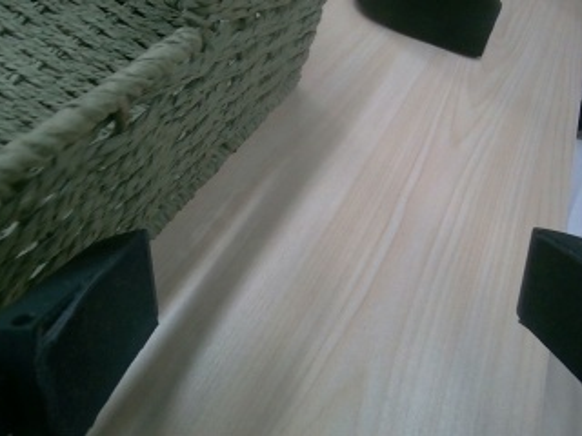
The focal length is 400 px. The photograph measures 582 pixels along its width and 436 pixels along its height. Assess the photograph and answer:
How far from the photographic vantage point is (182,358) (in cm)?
12.9

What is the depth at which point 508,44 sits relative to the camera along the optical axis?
0.290 m

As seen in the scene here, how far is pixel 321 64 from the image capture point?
222 millimetres

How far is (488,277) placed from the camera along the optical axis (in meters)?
0.177

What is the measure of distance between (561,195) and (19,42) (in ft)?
0.918

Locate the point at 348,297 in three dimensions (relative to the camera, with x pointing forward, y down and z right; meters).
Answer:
(0.155, 0.031, 0.023)

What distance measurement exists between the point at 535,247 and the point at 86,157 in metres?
0.102

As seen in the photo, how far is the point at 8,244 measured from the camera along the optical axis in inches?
3.06

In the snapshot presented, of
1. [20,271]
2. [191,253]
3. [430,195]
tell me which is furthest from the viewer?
[430,195]

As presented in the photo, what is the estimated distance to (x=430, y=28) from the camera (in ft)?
0.836

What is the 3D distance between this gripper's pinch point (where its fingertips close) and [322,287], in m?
0.045

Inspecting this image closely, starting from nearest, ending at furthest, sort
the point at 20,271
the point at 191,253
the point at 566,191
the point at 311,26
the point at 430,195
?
the point at 20,271
the point at 191,253
the point at 311,26
the point at 430,195
the point at 566,191

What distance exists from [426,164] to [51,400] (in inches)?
7.39

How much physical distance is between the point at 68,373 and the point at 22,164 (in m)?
0.037

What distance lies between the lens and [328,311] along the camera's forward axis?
0.492 feet

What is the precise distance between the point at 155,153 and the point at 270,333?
0.238 ft

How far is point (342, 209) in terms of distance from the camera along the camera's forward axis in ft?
0.575

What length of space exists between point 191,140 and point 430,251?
0.371ft

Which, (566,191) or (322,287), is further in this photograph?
(566,191)

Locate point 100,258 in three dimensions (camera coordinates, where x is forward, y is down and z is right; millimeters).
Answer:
(75, 8, -36)

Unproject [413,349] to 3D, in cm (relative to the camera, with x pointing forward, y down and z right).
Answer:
(15.1, 5.1, 4.7)

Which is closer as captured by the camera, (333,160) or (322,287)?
(322,287)

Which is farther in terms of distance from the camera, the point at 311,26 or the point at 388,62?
the point at 388,62

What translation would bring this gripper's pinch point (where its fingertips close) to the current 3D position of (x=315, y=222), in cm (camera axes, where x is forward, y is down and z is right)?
(5.5, -0.6, -0.1)

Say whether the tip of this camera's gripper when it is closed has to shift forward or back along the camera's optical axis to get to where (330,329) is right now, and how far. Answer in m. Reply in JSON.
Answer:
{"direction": "forward", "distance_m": 0.033}

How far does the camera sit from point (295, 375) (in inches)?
5.34

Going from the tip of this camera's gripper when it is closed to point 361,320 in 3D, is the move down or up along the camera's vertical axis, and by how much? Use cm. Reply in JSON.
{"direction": "down", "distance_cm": 3.2}
